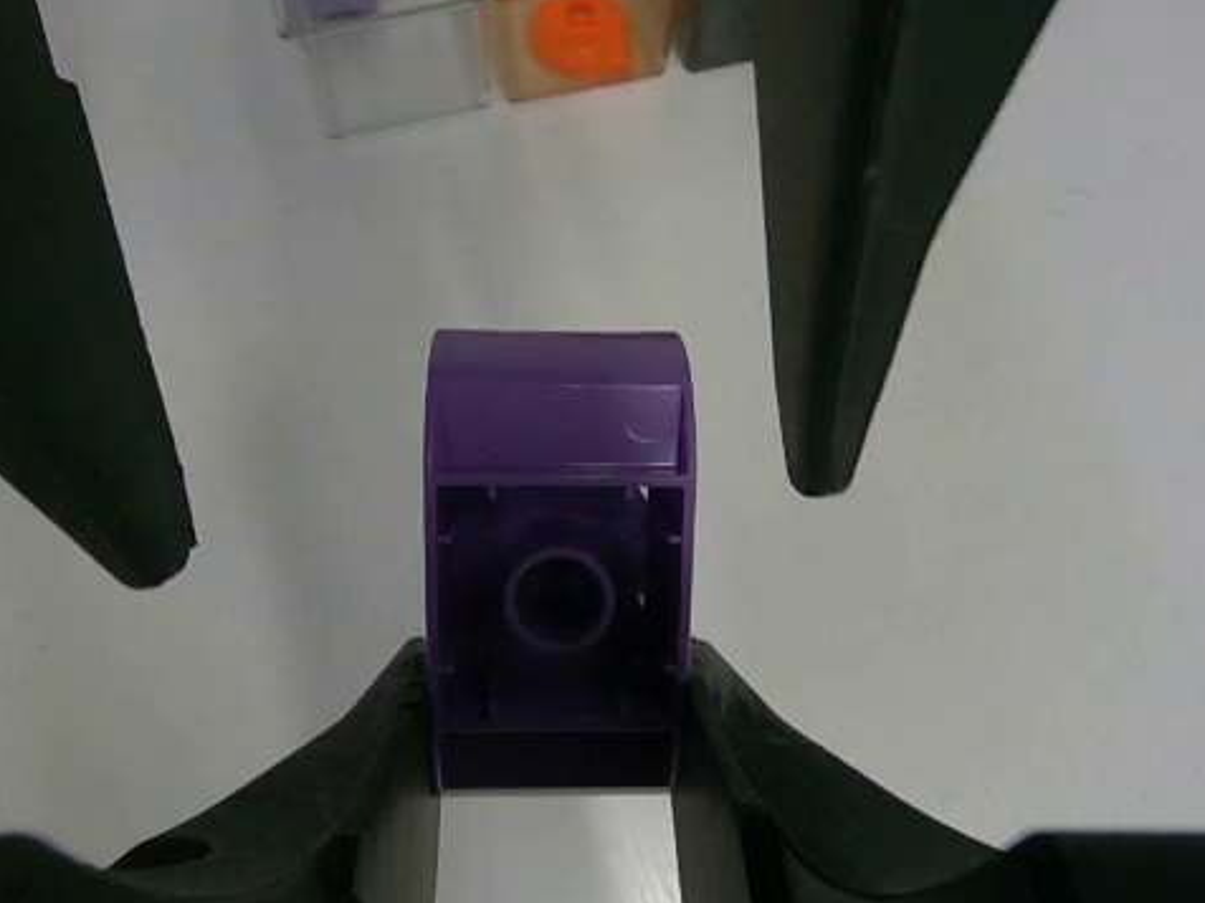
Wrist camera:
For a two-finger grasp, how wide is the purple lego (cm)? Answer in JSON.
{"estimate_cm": 3.2}
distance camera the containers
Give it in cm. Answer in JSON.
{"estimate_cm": 40.7}
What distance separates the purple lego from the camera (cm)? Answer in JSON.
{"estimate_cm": 12.4}
